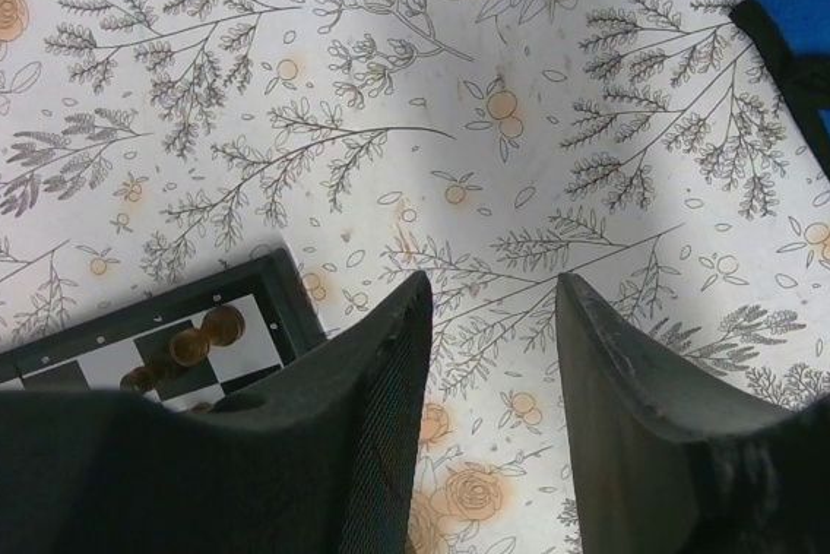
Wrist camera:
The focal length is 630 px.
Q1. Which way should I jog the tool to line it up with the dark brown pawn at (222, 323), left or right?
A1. left

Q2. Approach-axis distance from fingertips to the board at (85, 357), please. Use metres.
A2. about 0.050m

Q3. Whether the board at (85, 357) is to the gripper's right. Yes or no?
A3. no

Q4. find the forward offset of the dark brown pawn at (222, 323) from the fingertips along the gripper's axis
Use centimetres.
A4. about 5.0cm

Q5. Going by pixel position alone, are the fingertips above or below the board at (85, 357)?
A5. above

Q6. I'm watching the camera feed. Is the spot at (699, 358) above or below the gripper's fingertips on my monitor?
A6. below

